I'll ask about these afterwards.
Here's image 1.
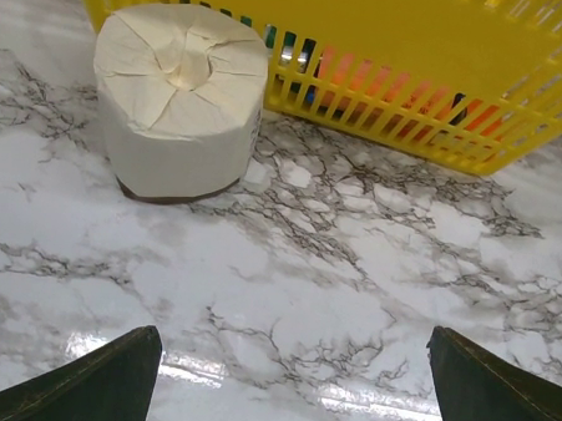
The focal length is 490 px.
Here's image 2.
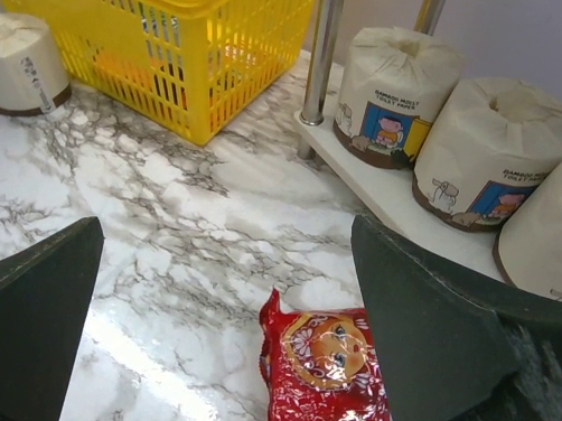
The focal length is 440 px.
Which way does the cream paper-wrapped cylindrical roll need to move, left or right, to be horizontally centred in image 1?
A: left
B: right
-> B
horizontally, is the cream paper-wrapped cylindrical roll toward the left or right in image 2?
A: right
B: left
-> A
